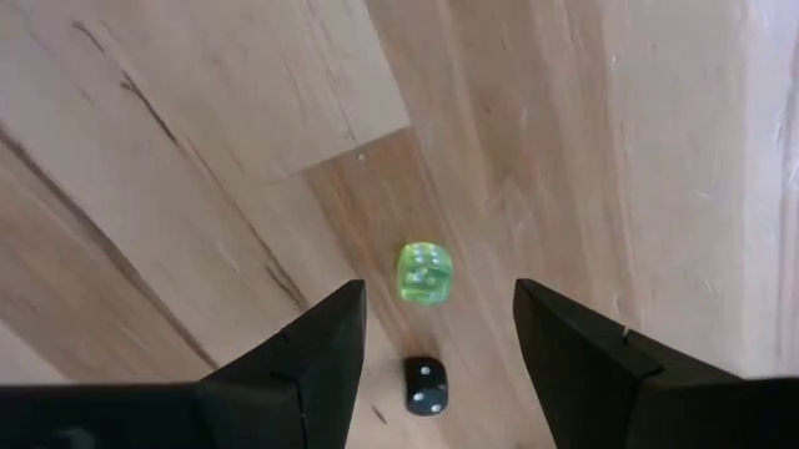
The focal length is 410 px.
**What's the grasp width for the black die @ (425, 386)?**
Probably around 1.4 centimetres.

**In three-dimensional space, how far apart are the green die @ (423, 273) and the black die @ (425, 386)?**
Best guess: 4.3 centimetres.

**The green die @ (423, 273) is how far from the camera?**
Somewhere near 11.8 centimetres.

